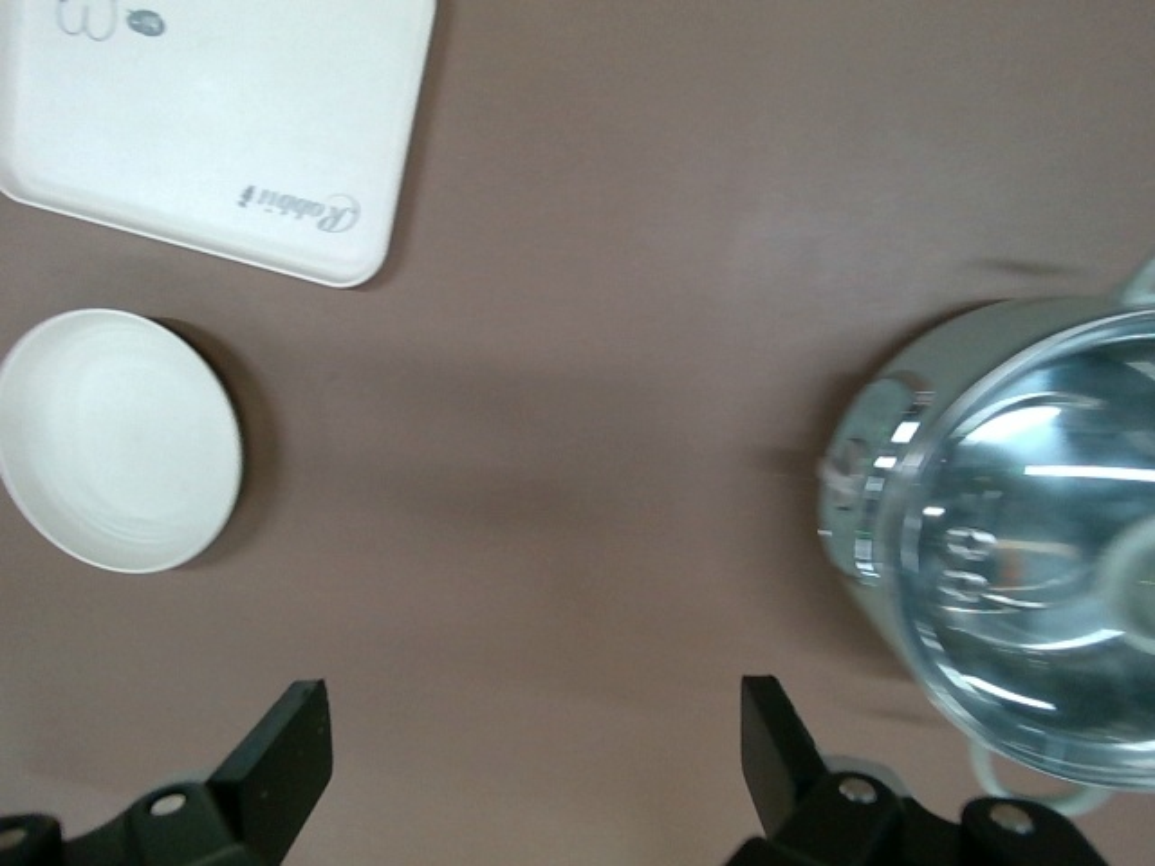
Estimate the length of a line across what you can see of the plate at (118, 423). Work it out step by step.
Actual size ≈ 19.9 cm
Edges: (120, 311), (120, 571)
Apparent size = 571 - 311 = 260 px
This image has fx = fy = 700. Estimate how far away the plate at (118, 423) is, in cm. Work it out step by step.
Distance = focal length · actual size / apparent size = 700 · 19.9 / 260 = 53.6 cm
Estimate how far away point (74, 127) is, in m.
0.491
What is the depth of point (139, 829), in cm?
9.8
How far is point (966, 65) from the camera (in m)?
0.418
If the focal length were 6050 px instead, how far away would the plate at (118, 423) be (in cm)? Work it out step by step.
Distance = focal length · actual size / apparent size = 6050 · 19.9 / 260 = 463.1 cm
